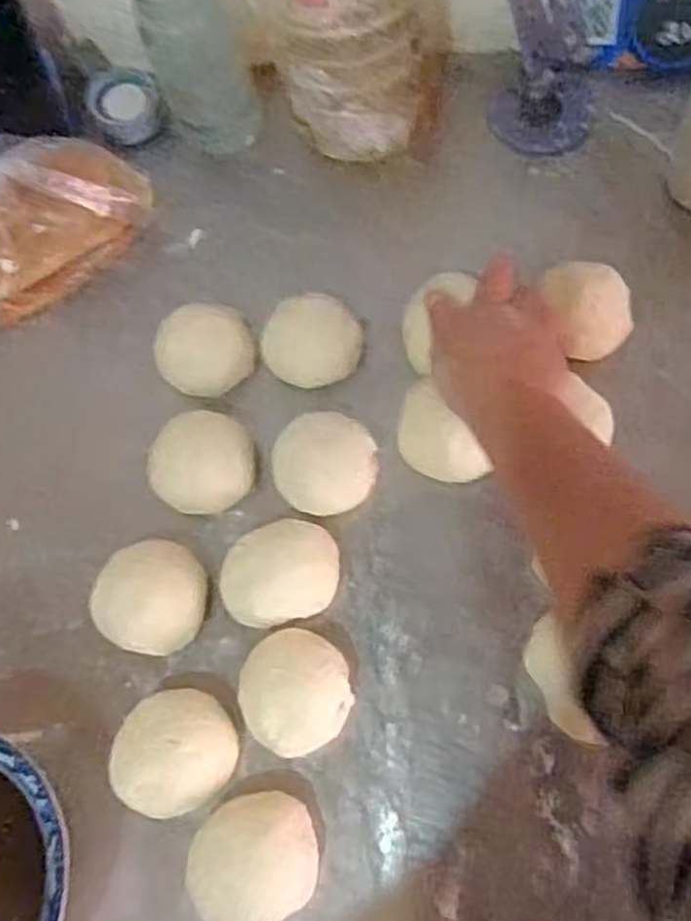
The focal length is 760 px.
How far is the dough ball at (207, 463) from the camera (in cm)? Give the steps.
Edge pixels: (147, 462), (256, 462)
Physical span ~ 7.2 cm
Span in the image = 256 - 147 = 109 px
Depth = focal length * physical span / span in the image = 760 * 7.2 / 109 = 50.2 cm
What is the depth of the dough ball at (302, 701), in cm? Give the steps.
Edge pixels: (293, 626), (293, 759)
Physical span ~ 8.0 cm
Span in the image = 759 - 626 = 133 px
Depth = focal length * physical span / span in the image = 760 * 8.0 / 133 = 45.7 cm
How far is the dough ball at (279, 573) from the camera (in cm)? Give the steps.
Edge pixels: (219, 575), (340, 575)
Physical span ~ 7.5 cm
Span in the image = 340 - 219 = 121 px
Depth = focal length * physical span / span in the image = 760 * 7.5 / 121 = 47.1 cm
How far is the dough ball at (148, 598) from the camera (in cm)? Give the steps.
Edge pixels: (88, 599), (208, 599)
Physical span ~ 7.5 cm
Span in the image = 208 - 88 = 120 px
Depth = focal length * physical span / span in the image = 760 * 7.5 / 120 = 47.5 cm
